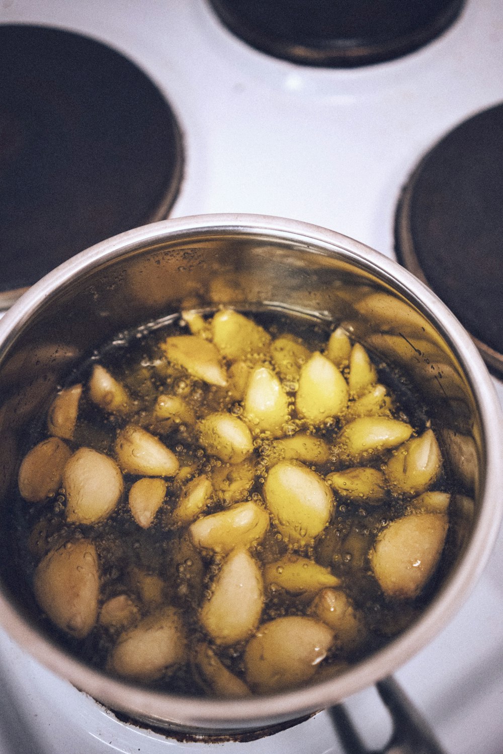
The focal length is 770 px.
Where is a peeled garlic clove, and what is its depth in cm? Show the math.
Pixel: (69, 586)
Edge pixels: (68, 543), (72, 636)
Span in pixels = sqrt((72 - 68)**2 + (636 - 543)**2) = 93 px
Real span ~ 2.9 cm
Distance from the camera = focal length * real span / span in pixels = 770 * 2.9 / 93 = 24.0 cm
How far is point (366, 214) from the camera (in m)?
0.33
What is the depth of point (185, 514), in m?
0.26
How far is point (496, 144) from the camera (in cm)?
34.0
